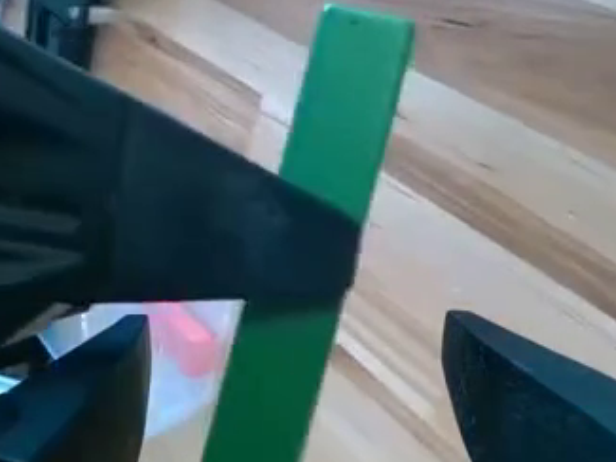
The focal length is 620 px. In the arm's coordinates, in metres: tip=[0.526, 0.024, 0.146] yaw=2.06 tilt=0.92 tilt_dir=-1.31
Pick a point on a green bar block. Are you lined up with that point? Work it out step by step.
Green bar block: pixel (366, 40)
Where the gripper would land if lowered vertically: (304, 335)
Offset right in the image ≈ 0.007 m
Offset up in the image ≈ 0.051 m
Image right, in the arm's axes = (cos(yaw), sin(yaw)) = (cos(2.06), sin(2.06)) = (-0.470, 0.883)
Image up, in the arm's axes = (-sin(yaw), cos(yaw)) = (-0.883, -0.470)
Move = offset right × image right + offset up × image up = 0.007 × (-0.470, 0.883) + 0.051 × (-0.883, -0.470) = (-0.048, -0.018) m
Target = tip + move = (0.526, 0.024) + (-0.048, -0.018) = (0.478, 0.006) m
Distance to move = √((-0.048)² + (-0.018)²) = 0.051 m
Lined up (within 0.02 m)? 0.051 ≥ 0.02, so no
